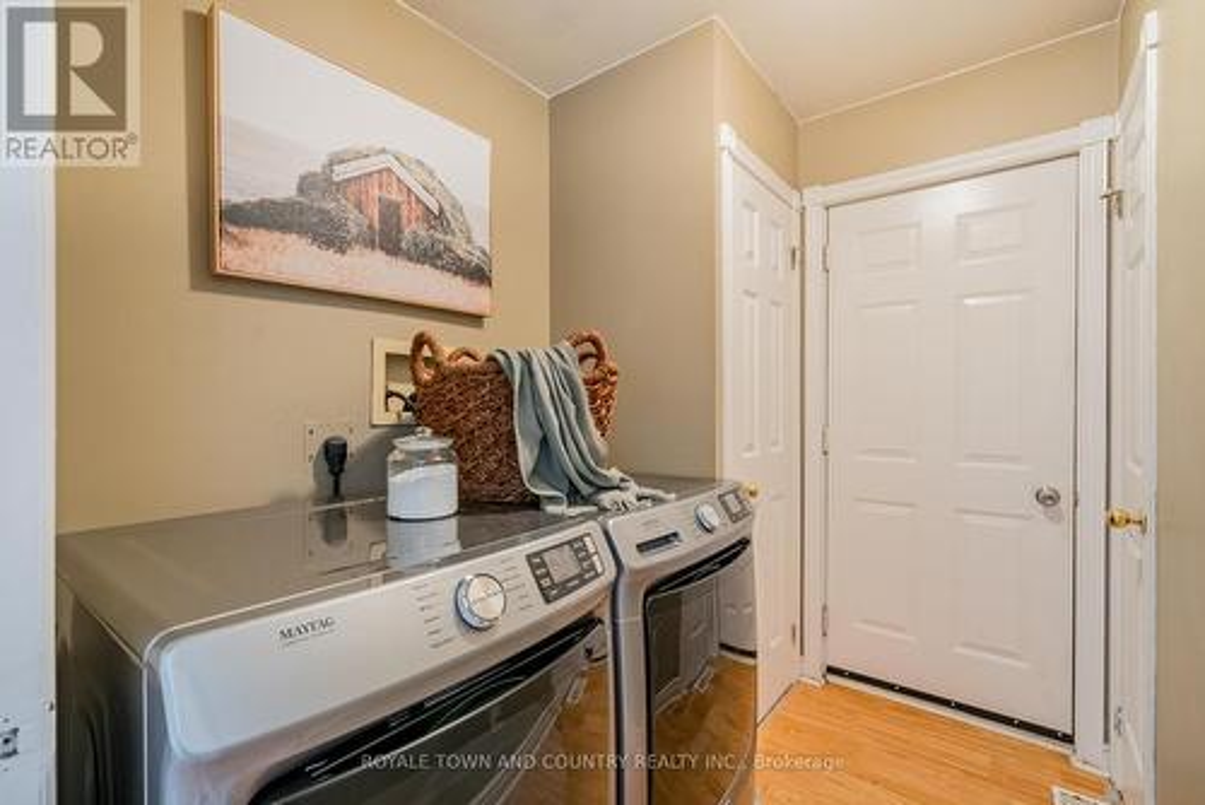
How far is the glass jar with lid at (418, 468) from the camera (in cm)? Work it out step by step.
Edges: (421, 427), (421, 521)
Real size ≈ 18.2 cm
Size in the image = 521 - 427 = 94 px
Focal length ≈ 560 px
Distance from the camera = focal length · real size / size in the image = 560 · 18.2 / 94 = 108.4 cm
